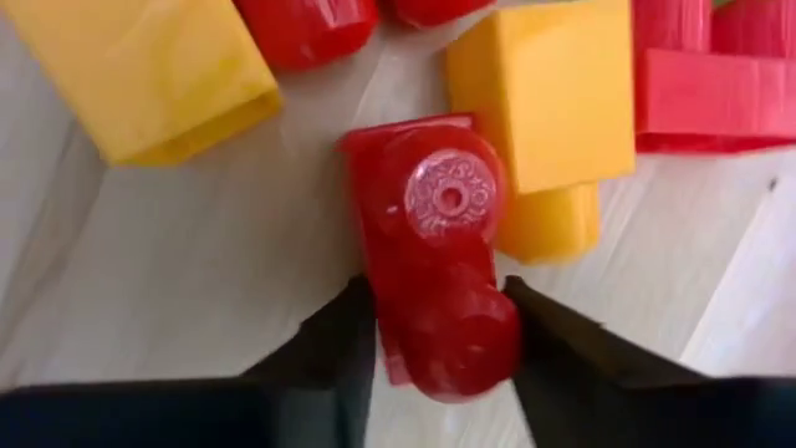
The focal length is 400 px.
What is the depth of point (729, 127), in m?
0.090
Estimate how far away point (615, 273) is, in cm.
12.7
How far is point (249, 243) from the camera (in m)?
0.101
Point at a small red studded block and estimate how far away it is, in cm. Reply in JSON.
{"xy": [434, 237], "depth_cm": 7.7}
